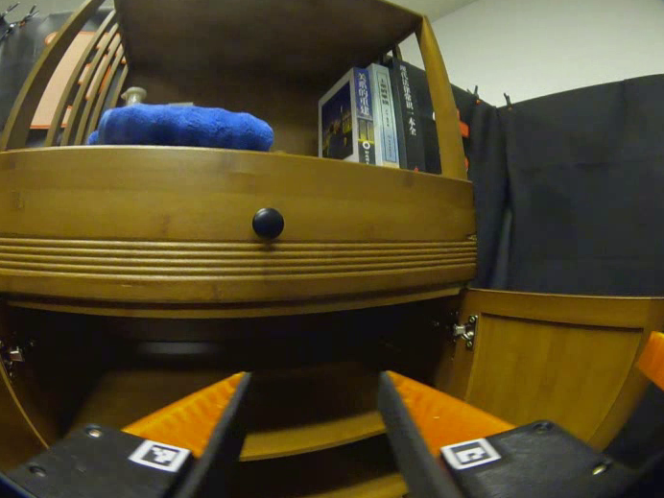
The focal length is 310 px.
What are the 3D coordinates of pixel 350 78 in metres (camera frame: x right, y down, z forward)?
(0.035, -0.326, 0.443)

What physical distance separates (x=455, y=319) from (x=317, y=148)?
1.592 ft

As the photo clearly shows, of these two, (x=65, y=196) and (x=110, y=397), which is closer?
(x=65, y=196)

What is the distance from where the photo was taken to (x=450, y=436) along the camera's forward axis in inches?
3.10

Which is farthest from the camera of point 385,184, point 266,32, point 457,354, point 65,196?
point 266,32

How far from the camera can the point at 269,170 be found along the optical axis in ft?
0.788

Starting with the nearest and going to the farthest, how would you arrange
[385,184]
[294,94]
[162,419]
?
[162,419], [385,184], [294,94]

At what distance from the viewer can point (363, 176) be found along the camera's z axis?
276 millimetres

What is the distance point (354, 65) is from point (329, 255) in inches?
21.74

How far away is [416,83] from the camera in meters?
0.430

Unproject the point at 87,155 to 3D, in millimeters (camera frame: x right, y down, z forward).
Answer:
(-195, -82, 178)

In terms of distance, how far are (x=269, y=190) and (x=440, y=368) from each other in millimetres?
360

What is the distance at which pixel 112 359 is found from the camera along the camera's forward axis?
0.461m

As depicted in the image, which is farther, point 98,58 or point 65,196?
point 98,58

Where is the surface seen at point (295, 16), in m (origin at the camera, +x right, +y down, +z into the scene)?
(-0.059, -0.468, 0.394)

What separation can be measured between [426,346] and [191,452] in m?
0.416

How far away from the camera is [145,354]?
519 mm

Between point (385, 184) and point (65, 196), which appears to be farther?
point (385, 184)

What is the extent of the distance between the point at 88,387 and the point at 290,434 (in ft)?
1.094

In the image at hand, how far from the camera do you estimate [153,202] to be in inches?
8.04

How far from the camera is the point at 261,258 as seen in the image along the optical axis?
240 millimetres

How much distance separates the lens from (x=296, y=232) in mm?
252

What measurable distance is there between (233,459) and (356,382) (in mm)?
444
